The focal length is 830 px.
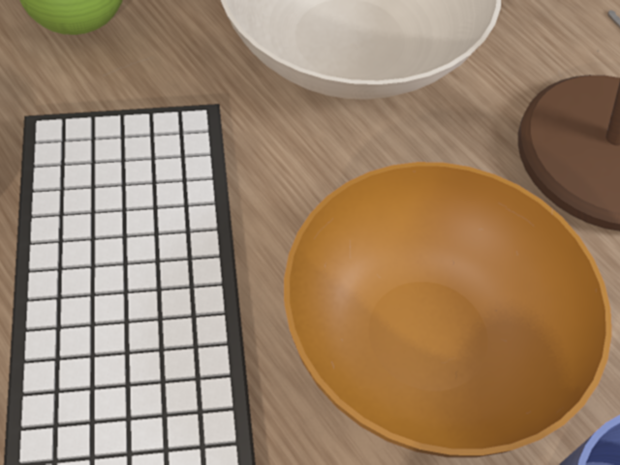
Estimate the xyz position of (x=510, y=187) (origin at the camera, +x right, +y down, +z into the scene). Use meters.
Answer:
(0.116, -0.026, 0.487)

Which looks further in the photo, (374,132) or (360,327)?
(374,132)

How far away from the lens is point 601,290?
453 millimetres

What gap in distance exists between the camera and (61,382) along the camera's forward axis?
1.454 ft

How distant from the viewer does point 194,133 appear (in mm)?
543

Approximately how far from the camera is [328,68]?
0.59 meters

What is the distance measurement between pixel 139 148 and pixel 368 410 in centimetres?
22.2

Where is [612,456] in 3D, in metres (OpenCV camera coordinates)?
(0.160, 0.119, 0.447)

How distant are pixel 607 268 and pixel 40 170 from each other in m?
0.36

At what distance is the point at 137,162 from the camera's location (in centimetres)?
52.3

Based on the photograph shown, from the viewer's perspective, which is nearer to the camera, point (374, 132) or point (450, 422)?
point (450, 422)

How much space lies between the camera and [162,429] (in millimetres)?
435

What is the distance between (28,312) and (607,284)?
349 millimetres

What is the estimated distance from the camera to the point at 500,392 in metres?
0.47

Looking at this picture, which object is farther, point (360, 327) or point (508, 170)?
point (508, 170)

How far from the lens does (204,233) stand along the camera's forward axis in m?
0.50

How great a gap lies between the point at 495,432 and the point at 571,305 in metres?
0.09

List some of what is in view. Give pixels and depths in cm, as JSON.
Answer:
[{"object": "bowl", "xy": [447, 309], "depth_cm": 49.9}]
